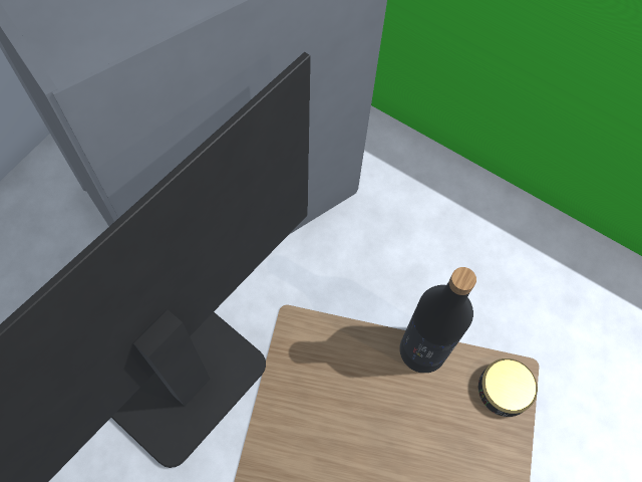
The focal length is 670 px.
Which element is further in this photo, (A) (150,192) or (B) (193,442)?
(B) (193,442)

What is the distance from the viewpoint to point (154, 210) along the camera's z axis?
2.083ft

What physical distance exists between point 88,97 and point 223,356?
53.6 centimetres

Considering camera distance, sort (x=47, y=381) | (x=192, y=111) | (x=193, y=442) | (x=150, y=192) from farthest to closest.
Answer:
(x=193, y=442)
(x=192, y=111)
(x=47, y=381)
(x=150, y=192)

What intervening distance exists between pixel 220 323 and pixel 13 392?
463mm

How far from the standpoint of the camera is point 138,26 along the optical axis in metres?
0.63

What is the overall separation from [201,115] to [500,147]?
0.60 meters

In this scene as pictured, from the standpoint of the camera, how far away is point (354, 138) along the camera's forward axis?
1025mm

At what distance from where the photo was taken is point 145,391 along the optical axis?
1029mm

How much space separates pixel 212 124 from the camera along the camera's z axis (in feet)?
2.54

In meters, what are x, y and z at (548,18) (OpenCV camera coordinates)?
(0.304, -0.298, 0.897)

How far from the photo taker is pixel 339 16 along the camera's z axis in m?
0.76

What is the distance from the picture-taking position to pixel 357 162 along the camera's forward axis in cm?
110.1

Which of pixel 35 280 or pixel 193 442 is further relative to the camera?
pixel 35 280

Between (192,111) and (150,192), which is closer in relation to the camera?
(150,192)

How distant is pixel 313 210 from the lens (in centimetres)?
114.6

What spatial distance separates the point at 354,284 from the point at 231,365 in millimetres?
242

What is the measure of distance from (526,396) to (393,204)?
0.39 meters

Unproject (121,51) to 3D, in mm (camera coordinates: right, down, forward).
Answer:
(-183, -173, 619)

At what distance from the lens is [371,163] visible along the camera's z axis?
1.23 meters

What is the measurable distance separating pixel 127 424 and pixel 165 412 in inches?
2.21

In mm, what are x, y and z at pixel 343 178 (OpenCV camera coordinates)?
(38, -104, 1117)

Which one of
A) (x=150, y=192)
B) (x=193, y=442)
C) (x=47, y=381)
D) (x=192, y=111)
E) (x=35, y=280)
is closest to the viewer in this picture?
(x=150, y=192)
